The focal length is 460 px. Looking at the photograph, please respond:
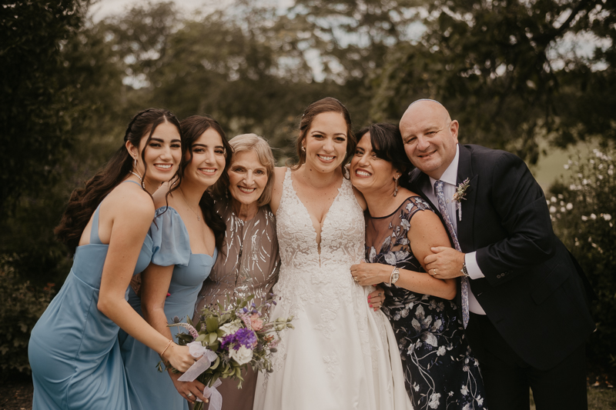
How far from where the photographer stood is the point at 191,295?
9.85 feet

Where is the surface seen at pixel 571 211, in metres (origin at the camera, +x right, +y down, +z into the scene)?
(3.50, 0.08, 6.09)

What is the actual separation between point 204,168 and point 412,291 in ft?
5.47

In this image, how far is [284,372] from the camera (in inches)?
124

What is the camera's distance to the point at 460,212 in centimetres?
313

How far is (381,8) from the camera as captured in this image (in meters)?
17.1

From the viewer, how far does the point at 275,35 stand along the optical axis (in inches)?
706

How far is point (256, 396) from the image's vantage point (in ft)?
10.8

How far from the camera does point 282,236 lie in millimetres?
3447

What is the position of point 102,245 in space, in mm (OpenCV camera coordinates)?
(-1072, 208, 2383)

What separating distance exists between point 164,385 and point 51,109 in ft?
12.8

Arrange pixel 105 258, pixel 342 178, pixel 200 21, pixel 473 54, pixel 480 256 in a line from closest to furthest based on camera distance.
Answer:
1. pixel 105 258
2. pixel 480 256
3. pixel 342 178
4. pixel 473 54
5. pixel 200 21

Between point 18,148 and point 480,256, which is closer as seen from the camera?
point 480,256

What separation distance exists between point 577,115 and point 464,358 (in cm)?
793

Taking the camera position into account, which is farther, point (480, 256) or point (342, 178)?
point (342, 178)

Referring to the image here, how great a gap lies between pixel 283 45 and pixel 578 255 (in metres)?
14.1

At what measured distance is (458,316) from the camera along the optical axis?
10.9ft

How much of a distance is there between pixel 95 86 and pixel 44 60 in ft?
17.8

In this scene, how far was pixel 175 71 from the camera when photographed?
1984cm

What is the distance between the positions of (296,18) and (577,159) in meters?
13.3

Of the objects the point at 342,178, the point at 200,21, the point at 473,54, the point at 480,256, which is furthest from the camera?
the point at 200,21

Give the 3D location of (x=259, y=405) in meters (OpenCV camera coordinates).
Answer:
(-0.35, 1.43, 3.26)

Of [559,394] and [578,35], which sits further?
[578,35]
